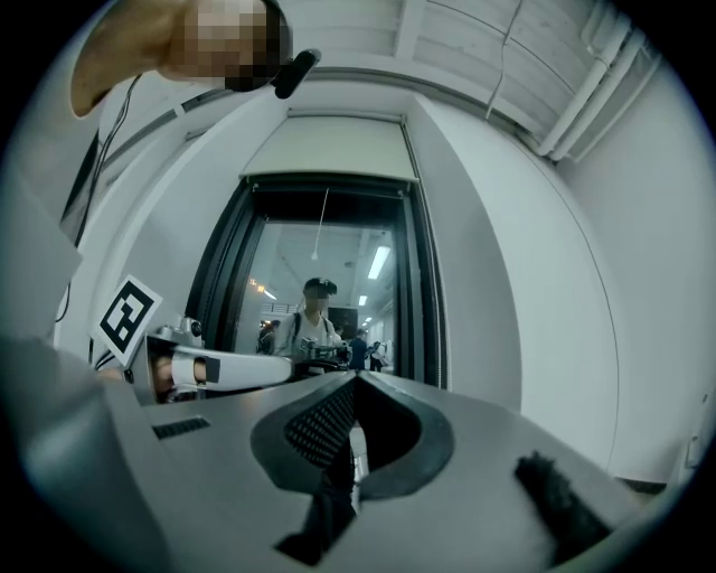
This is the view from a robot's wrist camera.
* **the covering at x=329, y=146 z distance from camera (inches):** 25
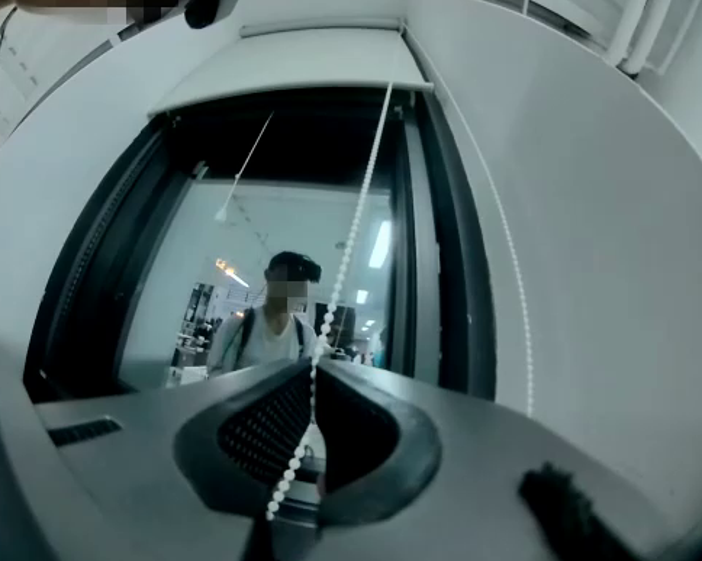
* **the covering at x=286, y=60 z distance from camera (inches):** 16
